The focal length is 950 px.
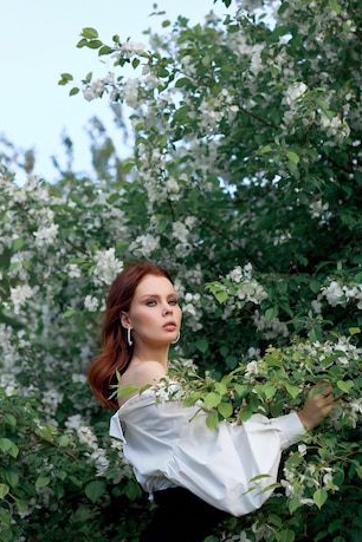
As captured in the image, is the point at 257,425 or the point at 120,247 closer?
the point at 257,425

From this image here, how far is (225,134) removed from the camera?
3.91m

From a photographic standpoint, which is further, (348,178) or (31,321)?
(31,321)

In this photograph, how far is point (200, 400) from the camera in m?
2.65

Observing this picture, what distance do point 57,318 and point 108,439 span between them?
4.39ft

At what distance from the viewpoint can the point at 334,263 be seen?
148 inches

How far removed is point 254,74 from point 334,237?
0.78 meters

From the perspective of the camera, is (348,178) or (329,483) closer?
(329,483)

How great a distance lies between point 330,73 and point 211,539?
7.04 feet

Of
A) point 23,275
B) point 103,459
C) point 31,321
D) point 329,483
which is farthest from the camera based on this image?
point 31,321

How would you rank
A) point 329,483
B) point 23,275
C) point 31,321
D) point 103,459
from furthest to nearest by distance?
point 31,321 → point 23,275 → point 103,459 → point 329,483

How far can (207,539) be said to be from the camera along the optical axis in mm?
2660

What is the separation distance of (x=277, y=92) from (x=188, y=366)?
1554 millimetres

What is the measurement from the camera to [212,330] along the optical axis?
4.07 m

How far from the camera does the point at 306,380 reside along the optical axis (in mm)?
2724

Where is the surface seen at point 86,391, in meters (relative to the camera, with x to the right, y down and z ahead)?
(-0.45, 0.57, 4.54)

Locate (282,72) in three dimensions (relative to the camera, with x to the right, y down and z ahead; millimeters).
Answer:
(429, -843, 3991)

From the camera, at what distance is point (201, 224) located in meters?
4.10

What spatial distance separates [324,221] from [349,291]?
0.85 m

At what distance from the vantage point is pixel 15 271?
4.20 metres

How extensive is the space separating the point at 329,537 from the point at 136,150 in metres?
1.79

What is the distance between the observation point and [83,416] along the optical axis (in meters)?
4.57

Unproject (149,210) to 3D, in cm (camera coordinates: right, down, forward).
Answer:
(-13, -25, 400)
